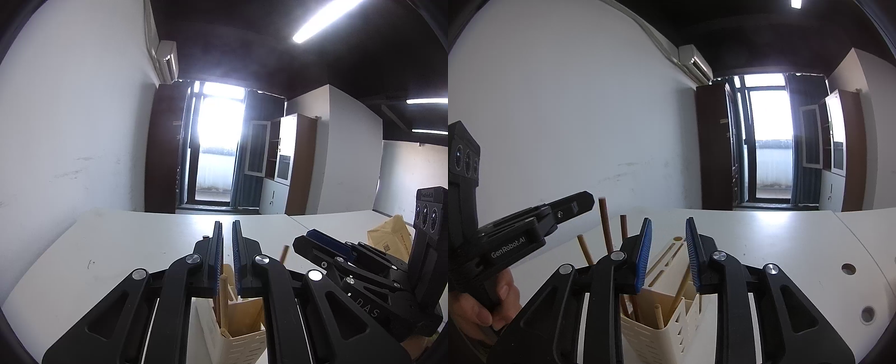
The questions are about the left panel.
The surface at x=235, y=133 is at a depth of 3.11 meters.
The distance from the camera to the surface at x=316, y=149 is 2.17 meters.
The surface at x=140, y=94 lies at roughly 1.34 meters from the camera.
The extra depth of the surface at x=271, y=135 over the surface at x=174, y=96 is 0.89 meters.
In this image, the depth of the surface at x=129, y=74 is roughly 0.96 meters.
The scene depth at the surface at x=214, y=205 is 3.19 meters.
